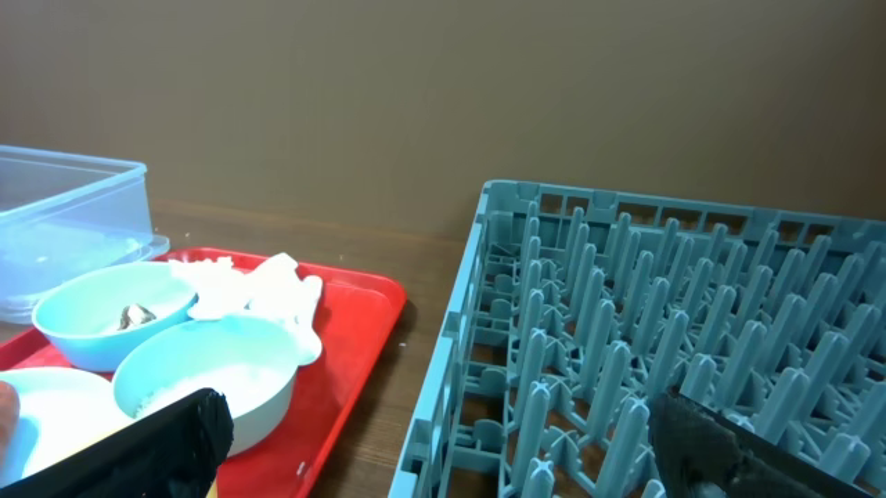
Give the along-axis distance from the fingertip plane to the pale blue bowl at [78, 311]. 10.0 in
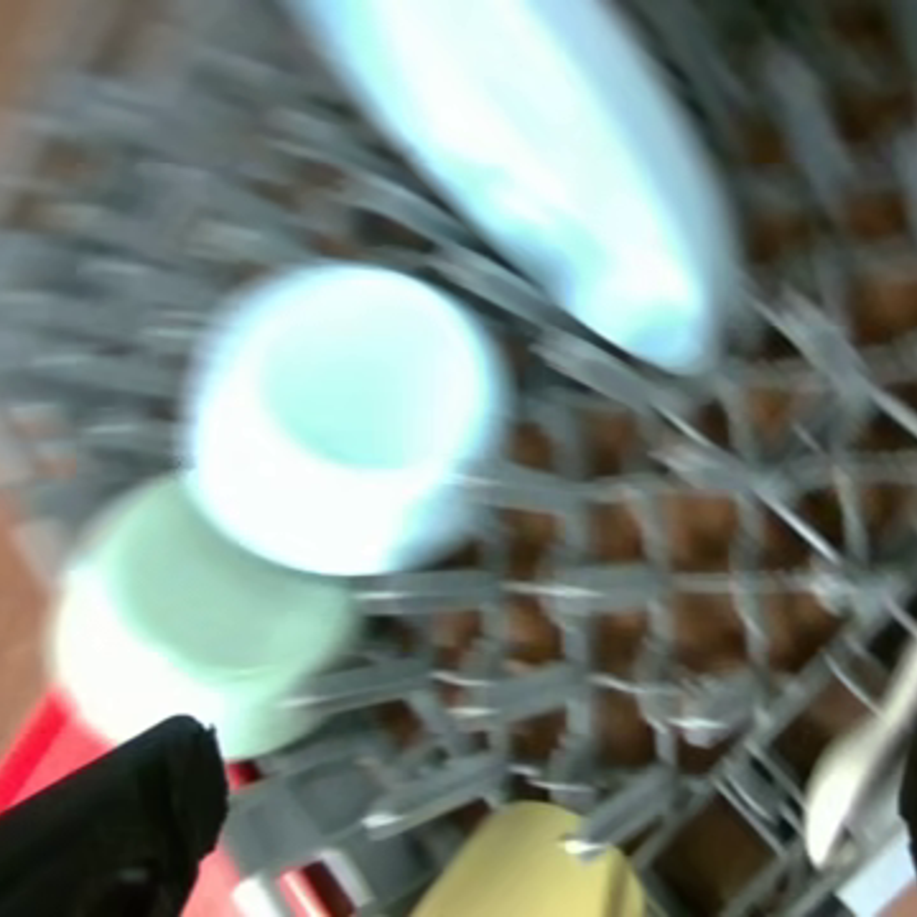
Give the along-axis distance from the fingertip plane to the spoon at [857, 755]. 5.1 in
